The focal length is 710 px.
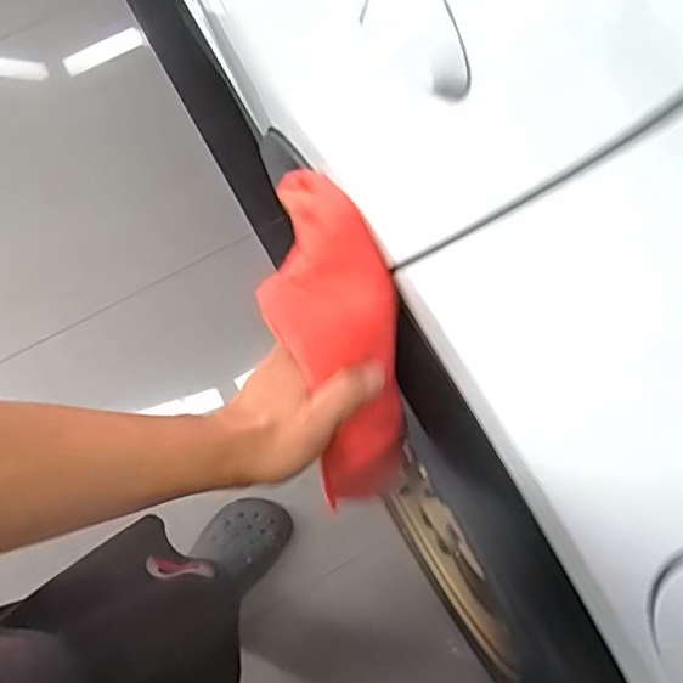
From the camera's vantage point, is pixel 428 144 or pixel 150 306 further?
pixel 150 306

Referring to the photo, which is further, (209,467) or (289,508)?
(289,508)

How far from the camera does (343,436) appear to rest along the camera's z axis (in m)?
0.452

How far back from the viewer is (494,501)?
2.942 ft

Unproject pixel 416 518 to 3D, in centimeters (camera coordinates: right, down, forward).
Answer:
(9.8, 23.3, 93.1)

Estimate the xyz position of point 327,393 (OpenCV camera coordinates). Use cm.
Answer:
(-0.8, 3.1, 43.0)

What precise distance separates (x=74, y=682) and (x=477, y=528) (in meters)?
0.578

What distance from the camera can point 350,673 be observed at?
115.6 cm

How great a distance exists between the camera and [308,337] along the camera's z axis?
1.441 feet

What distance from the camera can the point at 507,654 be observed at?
818 mm

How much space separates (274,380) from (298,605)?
841 mm

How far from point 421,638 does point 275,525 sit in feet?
0.988

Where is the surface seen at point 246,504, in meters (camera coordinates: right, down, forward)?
(-0.160, 0.275, 1.191)

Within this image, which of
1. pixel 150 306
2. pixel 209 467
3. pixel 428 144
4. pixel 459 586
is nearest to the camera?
pixel 209 467

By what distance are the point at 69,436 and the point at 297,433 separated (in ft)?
0.418

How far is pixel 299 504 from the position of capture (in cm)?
119.8

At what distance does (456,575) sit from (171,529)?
1.695 ft

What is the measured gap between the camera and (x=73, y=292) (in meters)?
1.927

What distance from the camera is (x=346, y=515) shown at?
1195 mm

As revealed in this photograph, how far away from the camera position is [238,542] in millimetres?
1157

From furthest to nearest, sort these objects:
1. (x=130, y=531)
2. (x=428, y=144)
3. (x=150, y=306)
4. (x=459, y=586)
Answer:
1. (x=150, y=306)
2. (x=428, y=144)
3. (x=459, y=586)
4. (x=130, y=531)

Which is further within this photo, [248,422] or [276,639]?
[276,639]

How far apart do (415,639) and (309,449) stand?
0.856 meters
